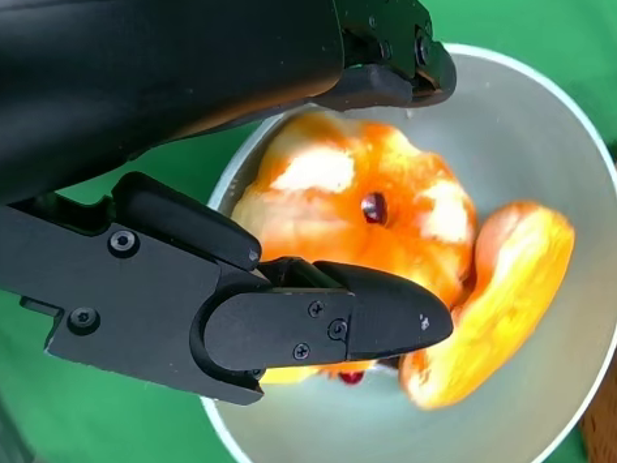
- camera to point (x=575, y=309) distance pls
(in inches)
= 10.0
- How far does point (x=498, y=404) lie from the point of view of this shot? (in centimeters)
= 26.5
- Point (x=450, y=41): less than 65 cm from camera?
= Yes.
